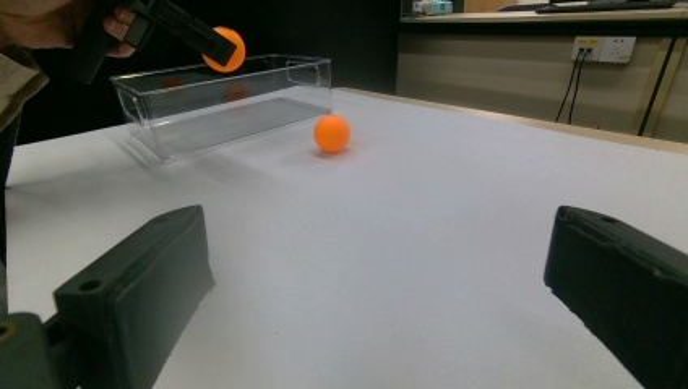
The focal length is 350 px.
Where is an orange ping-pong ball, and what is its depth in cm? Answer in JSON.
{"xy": [333, 132], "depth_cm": 37.1}
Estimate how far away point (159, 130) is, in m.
0.38
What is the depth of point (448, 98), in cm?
170.4
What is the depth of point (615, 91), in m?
1.25
